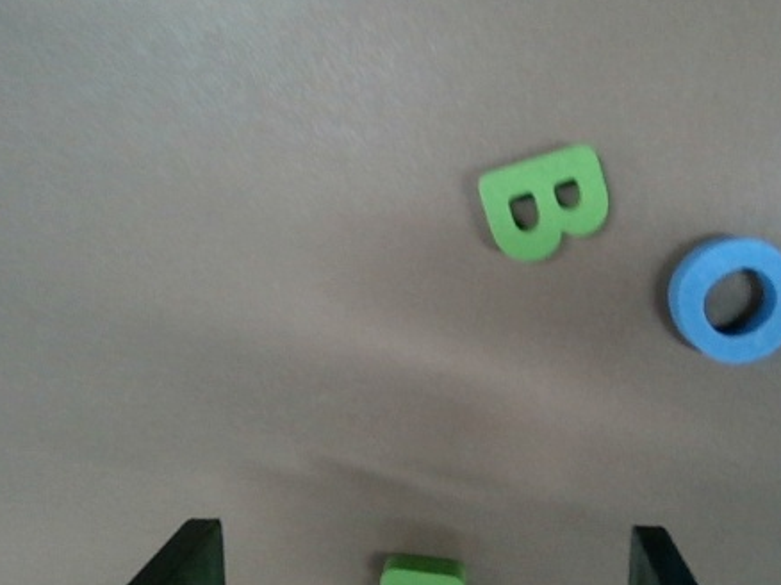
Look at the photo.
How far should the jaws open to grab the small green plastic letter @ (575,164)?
3.1 centimetres
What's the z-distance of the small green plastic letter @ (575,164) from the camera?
17.5 centimetres
